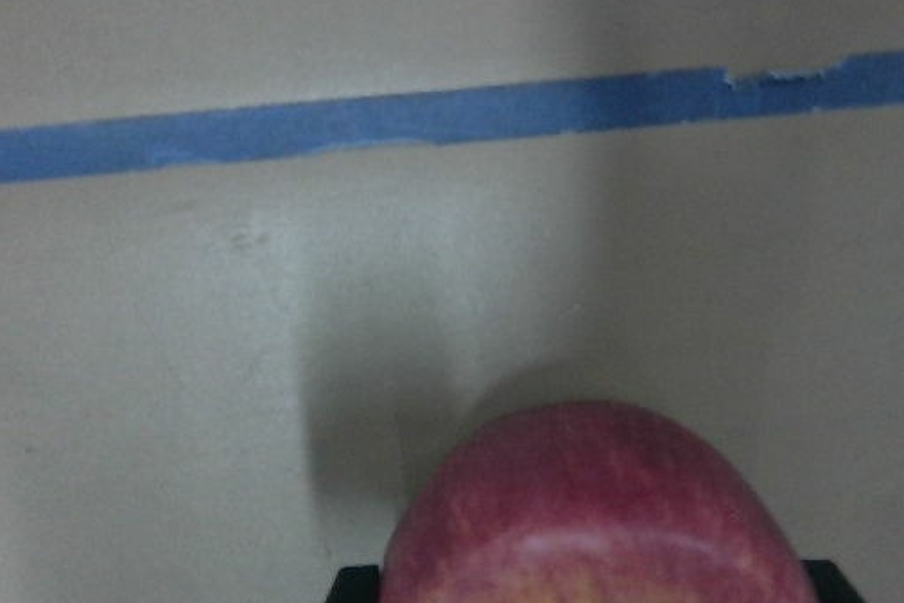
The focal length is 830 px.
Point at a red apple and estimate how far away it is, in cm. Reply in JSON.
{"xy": [587, 569], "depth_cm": 11.9}
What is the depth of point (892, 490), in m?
0.175
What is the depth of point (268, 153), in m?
0.159
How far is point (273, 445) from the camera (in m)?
0.170
